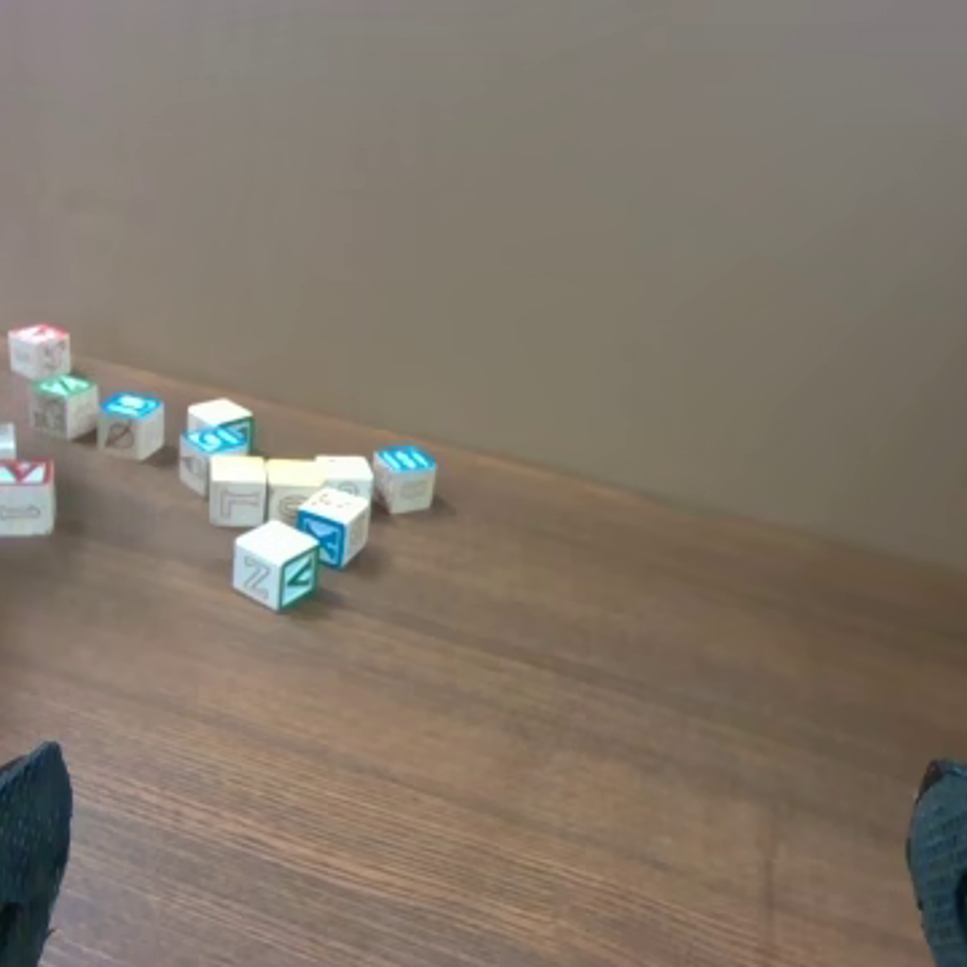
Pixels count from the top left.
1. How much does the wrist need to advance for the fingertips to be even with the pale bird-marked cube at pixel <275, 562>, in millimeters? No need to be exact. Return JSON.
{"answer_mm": 293}
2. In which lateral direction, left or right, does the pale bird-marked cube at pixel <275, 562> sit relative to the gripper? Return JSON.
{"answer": "left"}
